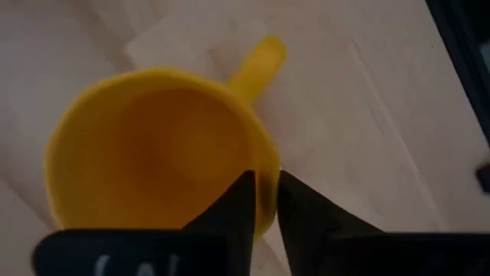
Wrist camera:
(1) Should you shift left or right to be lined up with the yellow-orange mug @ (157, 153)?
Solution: Left
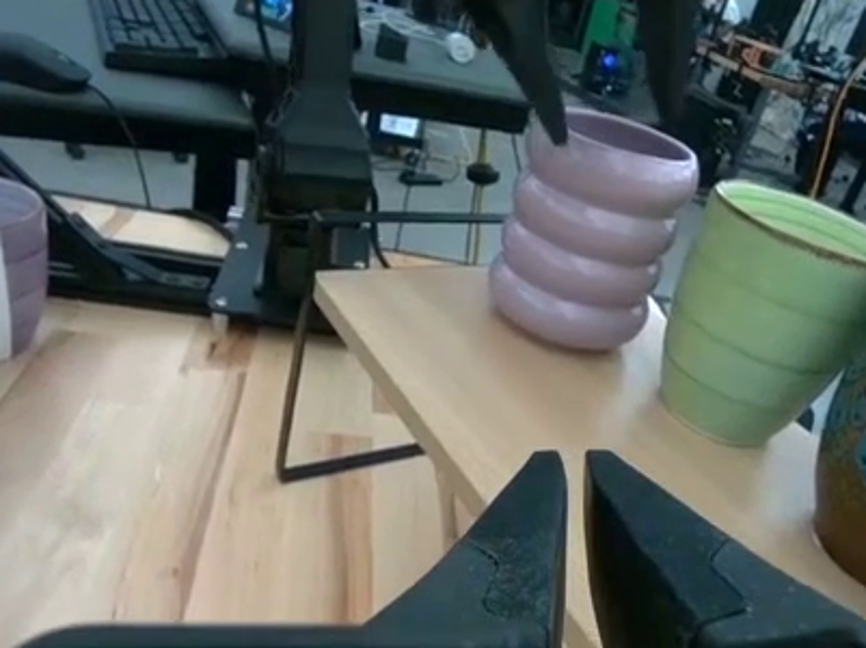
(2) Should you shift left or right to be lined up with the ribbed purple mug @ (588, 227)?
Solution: Right
